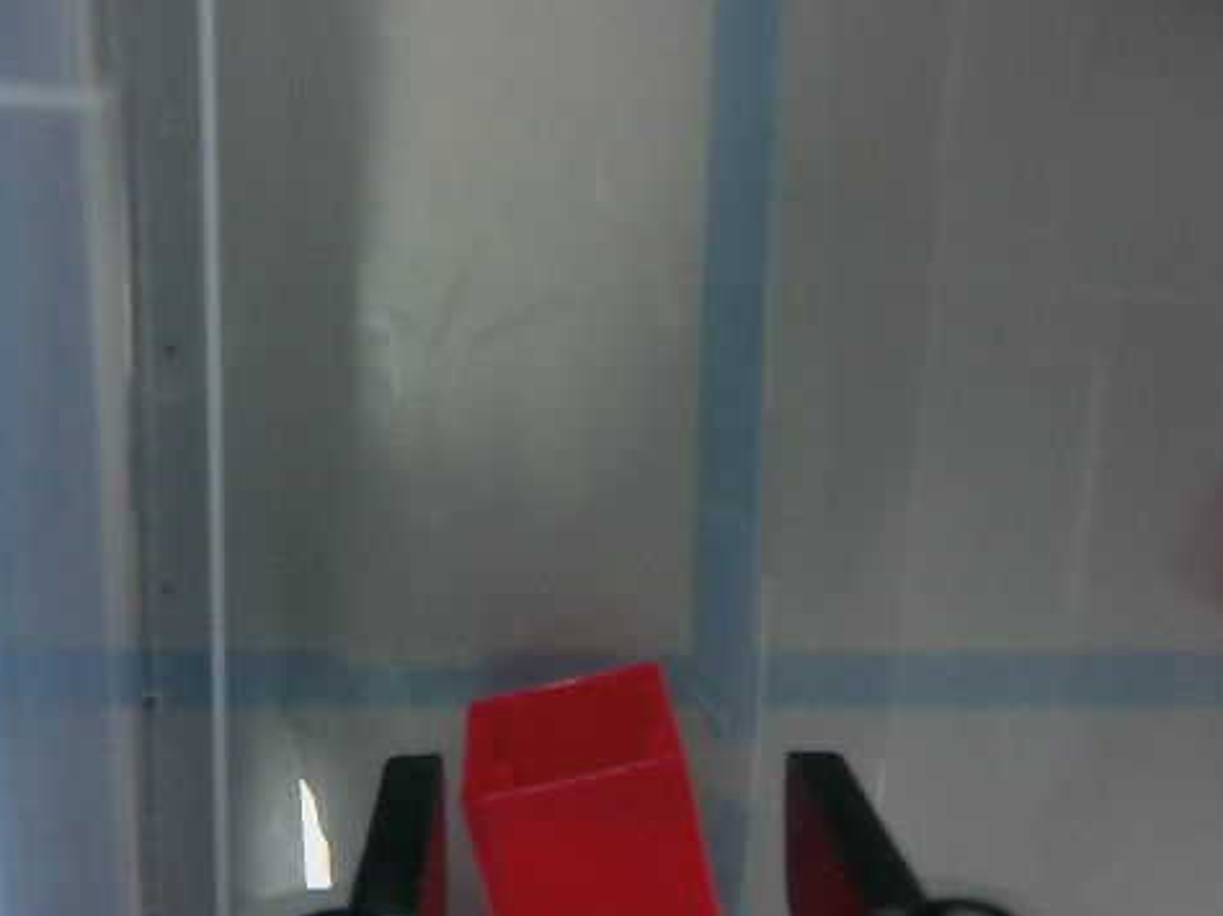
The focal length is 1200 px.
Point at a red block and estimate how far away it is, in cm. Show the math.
Position in the image: (592, 837)
Opposite edges: (481, 878), (700, 828)
Span in pixels = sqrt((700 - 481)^2 + (878 - 828)^2) = 225 px
Actual span: about 3.1 cm
Depth = focal length * actual span / span in pixels = 1200 * 3.1 / 225 = 16.5 cm
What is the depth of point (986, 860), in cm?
20.4
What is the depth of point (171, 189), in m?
0.180
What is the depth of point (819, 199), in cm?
18.3
